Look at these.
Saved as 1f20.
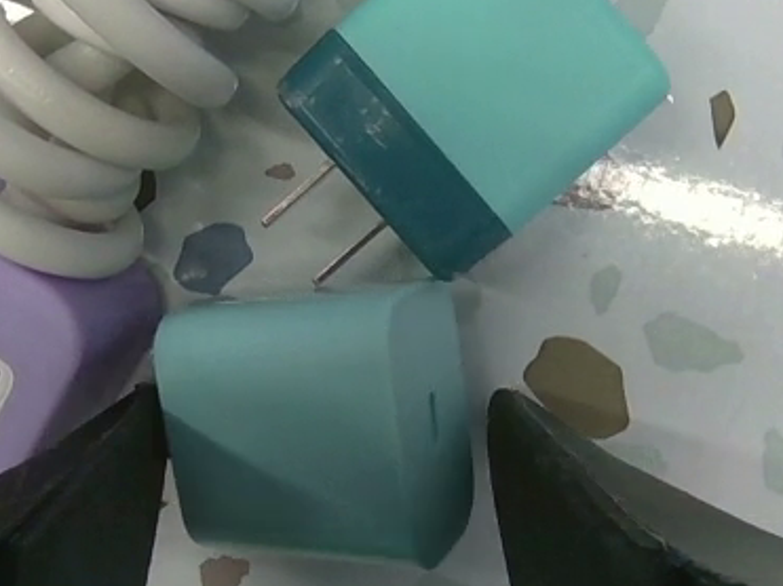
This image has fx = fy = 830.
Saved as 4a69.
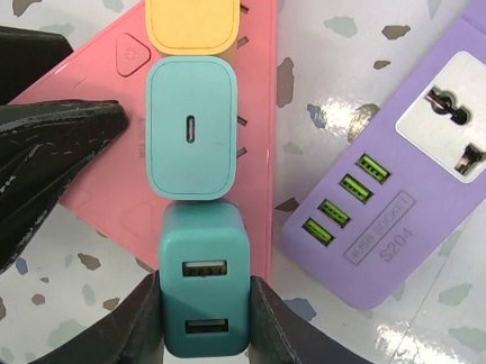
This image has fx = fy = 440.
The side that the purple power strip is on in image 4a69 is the right.
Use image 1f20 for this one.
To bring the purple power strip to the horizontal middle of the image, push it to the right.
